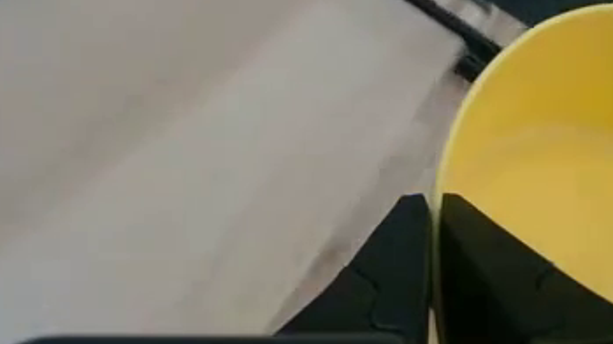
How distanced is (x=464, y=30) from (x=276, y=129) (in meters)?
0.44

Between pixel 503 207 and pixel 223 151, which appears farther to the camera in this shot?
pixel 223 151

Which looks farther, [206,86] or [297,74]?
[297,74]

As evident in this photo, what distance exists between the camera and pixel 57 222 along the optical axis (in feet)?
0.72

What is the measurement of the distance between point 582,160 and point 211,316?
0.14m

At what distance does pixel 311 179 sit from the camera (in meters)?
0.27

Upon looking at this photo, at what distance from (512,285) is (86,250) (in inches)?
7.16

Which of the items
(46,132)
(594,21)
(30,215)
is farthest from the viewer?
(46,132)

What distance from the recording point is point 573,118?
5.71 inches

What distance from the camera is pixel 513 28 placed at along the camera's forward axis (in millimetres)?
710

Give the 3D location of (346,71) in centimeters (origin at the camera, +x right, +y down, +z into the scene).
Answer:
(2.4, -5.8, 32.4)

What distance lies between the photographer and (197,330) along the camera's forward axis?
0.698 ft

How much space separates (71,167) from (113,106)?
36mm

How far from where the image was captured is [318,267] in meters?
0.25

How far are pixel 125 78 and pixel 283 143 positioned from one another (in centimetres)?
7.8

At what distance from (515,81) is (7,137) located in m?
0.19

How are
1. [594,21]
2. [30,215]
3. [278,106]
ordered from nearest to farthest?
[594,21] → [30,215] → [278,106]

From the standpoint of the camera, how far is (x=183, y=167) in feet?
0.82

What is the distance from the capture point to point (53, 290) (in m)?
0.21

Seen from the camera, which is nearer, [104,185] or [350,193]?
[104,185]

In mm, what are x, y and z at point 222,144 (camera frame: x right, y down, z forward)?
(-37, -13, 265)

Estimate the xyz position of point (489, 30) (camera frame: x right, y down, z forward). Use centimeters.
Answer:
(23.0, -17.8, 68.2)

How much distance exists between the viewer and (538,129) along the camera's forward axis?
145mm
